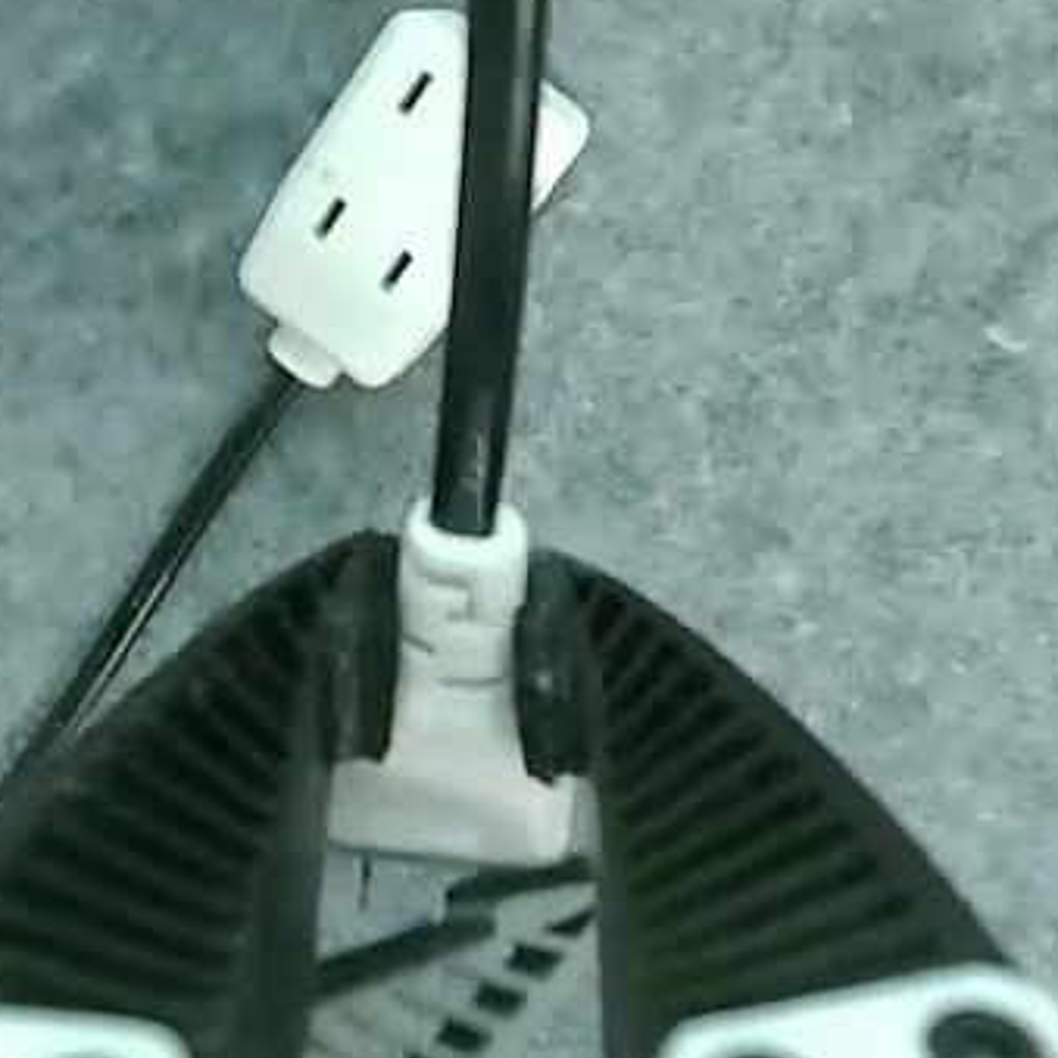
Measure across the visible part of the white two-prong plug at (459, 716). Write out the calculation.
Real size ≈ 3.1 cm
Opposite edges: (447, 861), (476, 537)
Size in pixels = √((476 - 447)² + (861 - 537)²) = 325 px
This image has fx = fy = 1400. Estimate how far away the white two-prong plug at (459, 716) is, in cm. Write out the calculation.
Distance from the camera = focal length × real size / size in pixels = 1400 × 3.1 / 325 = 13.4 cm
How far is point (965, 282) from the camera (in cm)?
20.4
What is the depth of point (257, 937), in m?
0.09
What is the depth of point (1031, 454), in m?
0.20
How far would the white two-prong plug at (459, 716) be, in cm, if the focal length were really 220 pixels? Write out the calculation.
Distance from the camera = focal length × real size / size in pixels = 220 × 3.1 / 325 = 2.1 cm
